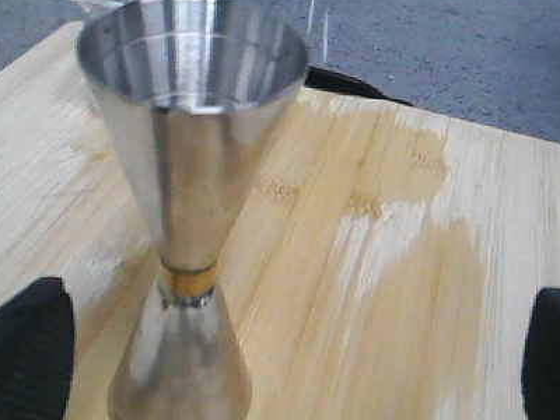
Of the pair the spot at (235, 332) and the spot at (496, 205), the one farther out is the spot at (496, 205).
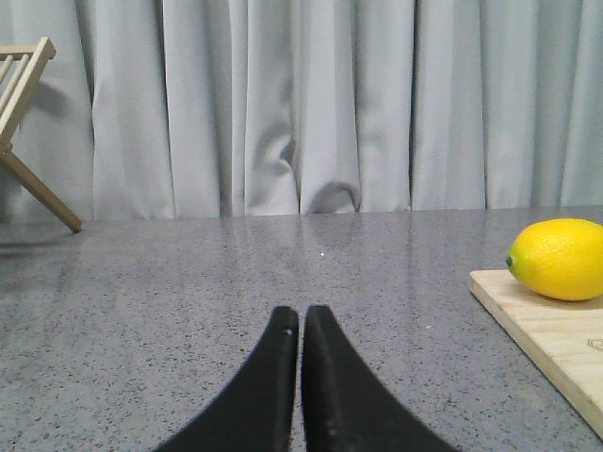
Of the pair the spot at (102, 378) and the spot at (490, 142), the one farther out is the spot at (490, 142).
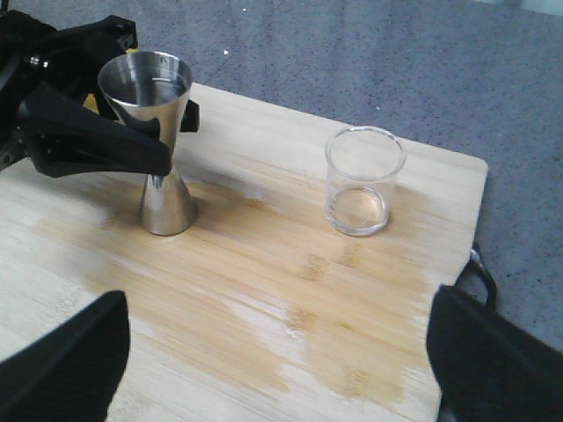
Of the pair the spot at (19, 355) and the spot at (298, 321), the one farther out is the spot at (298, 321).
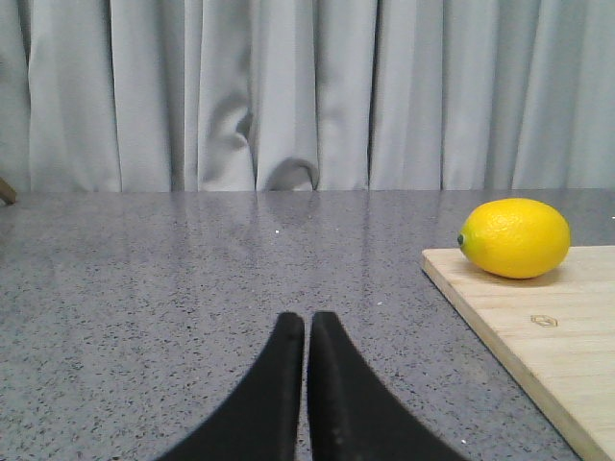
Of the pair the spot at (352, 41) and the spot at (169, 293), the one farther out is the spot at (352, 41).
